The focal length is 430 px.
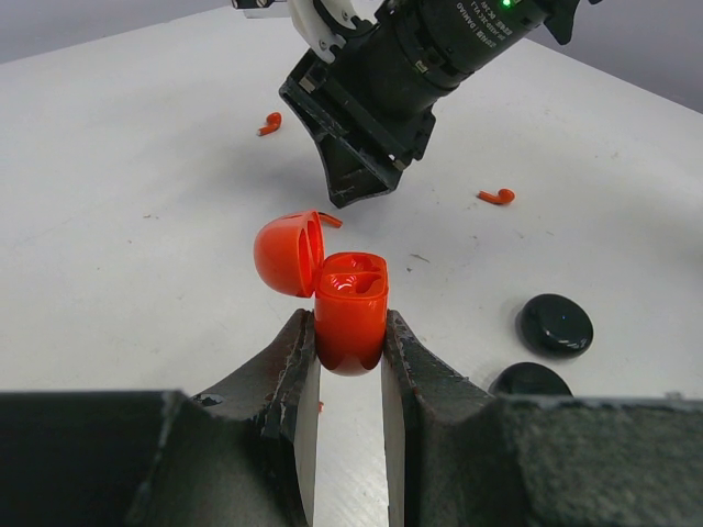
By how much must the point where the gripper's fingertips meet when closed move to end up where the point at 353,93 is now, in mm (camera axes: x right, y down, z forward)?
(1, -124, 112)

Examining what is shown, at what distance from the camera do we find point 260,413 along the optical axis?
0.205 ft

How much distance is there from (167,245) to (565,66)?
58.8 cm

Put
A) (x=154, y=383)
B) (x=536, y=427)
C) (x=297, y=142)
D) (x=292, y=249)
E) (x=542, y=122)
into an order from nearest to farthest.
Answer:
(x=536, y=427), (x=292, y=249), (x=154, y=383), (x=297, y=142), (x=542, y=122)

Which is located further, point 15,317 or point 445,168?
point 445,168

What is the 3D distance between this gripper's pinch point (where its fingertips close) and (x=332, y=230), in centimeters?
20.8

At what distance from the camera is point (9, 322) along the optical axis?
0.27 meters

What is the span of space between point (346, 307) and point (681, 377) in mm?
308

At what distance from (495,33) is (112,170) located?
1.041 ft

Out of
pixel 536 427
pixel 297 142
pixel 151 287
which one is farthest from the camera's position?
pixel 297 142

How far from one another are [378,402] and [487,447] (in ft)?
0.79

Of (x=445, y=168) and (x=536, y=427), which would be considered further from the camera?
(x=445, y=168)

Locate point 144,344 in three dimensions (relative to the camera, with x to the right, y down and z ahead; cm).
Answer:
(-13.1, 4.8, 27.0)

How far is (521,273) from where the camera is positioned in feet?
1.13

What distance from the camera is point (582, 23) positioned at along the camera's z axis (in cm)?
62.3

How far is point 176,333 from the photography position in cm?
27.7

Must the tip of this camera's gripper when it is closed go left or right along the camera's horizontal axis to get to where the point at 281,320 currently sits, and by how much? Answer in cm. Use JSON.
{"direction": "left", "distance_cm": 4.8}

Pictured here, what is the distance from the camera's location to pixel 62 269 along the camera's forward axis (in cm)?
29.7

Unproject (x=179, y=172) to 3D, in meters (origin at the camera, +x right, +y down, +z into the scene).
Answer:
(-0.150, -0.083, 0.373)

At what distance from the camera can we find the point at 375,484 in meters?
0.23

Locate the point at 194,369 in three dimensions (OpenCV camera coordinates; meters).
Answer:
(-0.096, 0.062, 0.263)

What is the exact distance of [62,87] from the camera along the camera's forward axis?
432mm

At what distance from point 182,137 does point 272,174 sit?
9.9cm

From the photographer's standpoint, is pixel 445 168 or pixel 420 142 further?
pixel 445 168

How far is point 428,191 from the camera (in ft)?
1.30

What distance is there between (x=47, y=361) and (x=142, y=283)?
0.07 metres

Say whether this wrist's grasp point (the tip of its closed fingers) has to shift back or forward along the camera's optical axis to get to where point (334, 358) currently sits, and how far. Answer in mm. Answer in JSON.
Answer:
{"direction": "back", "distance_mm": 29}
